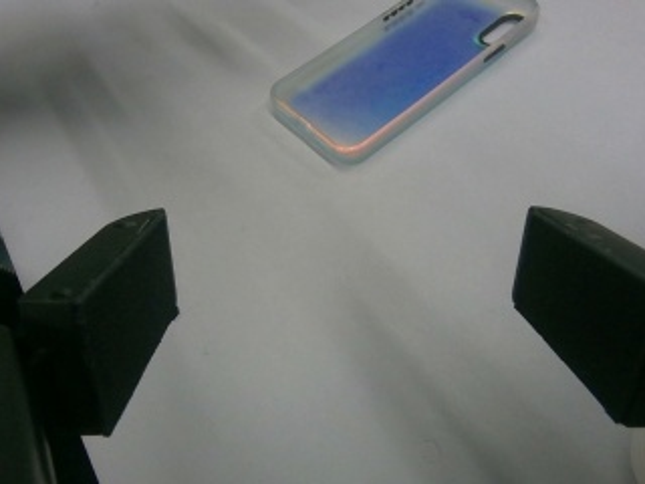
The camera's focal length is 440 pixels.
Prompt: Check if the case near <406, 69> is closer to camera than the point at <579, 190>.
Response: no

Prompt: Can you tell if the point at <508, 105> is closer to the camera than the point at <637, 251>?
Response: no

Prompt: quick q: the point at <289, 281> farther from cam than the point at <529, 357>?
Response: yes

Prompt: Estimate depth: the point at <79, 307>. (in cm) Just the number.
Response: 6

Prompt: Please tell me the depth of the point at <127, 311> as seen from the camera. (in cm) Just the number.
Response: 8

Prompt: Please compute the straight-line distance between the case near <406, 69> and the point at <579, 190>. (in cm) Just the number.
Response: 11

